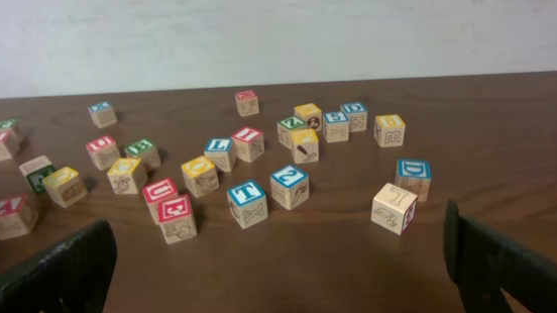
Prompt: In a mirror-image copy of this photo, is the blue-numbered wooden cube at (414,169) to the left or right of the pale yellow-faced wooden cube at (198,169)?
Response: left

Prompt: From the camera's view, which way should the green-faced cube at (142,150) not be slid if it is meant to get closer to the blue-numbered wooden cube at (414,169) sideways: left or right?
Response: left

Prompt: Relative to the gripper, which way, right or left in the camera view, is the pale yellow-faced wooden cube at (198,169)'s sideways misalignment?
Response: left

